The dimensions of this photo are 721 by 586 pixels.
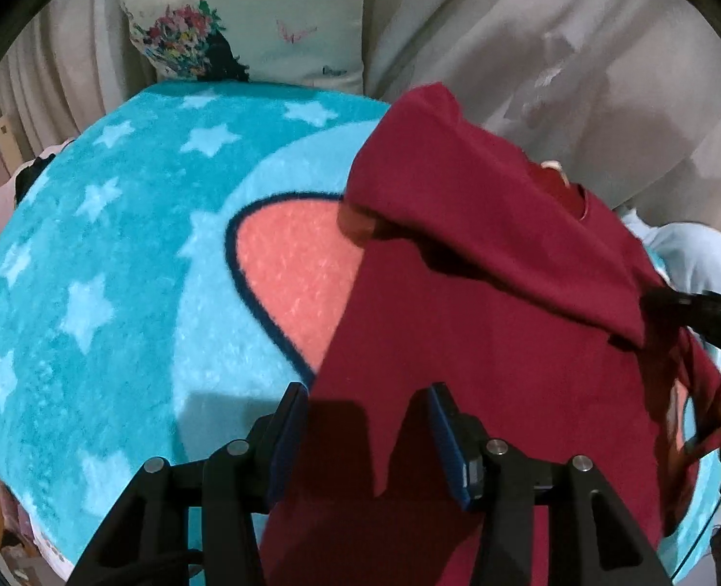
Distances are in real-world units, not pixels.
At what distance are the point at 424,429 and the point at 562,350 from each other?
115 millimetres

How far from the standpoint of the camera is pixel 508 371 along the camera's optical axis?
15.5 centimetres

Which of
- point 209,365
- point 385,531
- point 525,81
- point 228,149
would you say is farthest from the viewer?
point 525,81

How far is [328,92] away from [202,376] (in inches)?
12.86

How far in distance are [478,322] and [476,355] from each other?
0.021m

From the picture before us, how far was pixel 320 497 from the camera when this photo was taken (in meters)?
0.111

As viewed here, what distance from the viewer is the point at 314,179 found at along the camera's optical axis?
8.27 inches

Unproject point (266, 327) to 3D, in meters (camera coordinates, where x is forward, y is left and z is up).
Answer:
(0.151, 0.050, -0.018)

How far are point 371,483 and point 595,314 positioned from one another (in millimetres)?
195

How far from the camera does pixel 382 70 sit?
1.003ft

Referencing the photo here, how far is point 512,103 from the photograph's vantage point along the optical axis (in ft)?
0.924

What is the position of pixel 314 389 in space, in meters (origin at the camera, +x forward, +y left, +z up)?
(0.138, 0.023, -0.046)

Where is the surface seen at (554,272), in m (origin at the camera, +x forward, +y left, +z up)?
(0.172, -0.132, 0.016)

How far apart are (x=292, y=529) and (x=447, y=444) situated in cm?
8.5

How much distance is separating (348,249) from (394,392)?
0.296 feet

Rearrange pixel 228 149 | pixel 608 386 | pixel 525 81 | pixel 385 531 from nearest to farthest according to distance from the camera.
pixel 385 531 < pixel 608 386 < pixel 228 149 < pixel 525 81

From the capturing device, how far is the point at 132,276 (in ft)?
0.488

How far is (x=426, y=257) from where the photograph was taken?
0.604 ft

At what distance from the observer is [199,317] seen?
0.478 ft

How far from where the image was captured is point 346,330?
0.511 feet

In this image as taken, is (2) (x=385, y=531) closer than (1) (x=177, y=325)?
Yes

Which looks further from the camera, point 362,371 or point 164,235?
point 164,235

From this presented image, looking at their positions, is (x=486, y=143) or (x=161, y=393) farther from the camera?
(x=486, y=143)
